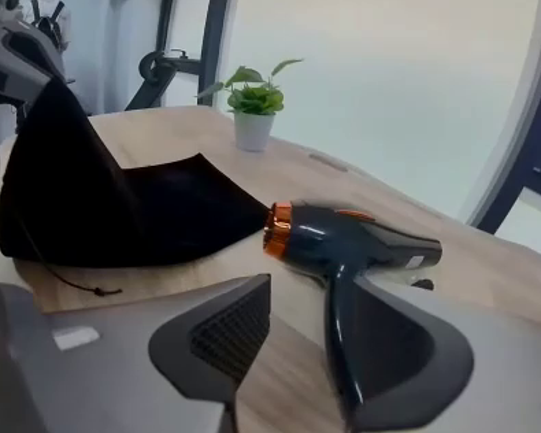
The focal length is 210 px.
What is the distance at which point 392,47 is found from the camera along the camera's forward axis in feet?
1.698

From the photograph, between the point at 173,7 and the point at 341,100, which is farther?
the point at 173,7

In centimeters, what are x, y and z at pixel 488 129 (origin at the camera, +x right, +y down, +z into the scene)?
(73.5, -27.1, 42.1)

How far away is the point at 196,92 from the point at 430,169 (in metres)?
1.524

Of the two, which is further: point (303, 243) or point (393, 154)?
point (393, 154)

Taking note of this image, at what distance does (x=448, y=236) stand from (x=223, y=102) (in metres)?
1.420

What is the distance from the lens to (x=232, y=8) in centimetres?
90.6

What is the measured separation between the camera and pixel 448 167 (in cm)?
57.9

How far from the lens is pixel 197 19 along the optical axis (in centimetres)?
110.4

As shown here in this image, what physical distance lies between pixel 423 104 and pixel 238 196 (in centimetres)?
73.0

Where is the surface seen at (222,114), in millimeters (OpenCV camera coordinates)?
(-206, -401, 775)

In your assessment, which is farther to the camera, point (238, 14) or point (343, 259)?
point (238, 14)

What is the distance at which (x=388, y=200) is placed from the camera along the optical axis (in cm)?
40.0

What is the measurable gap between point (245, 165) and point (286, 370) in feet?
1.260

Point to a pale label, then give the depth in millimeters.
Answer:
(417, 261), 213 millimeters

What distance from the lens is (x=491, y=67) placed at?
32.1 cm

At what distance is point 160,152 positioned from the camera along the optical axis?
0.446 metres

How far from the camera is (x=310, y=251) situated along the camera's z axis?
0.623 ft
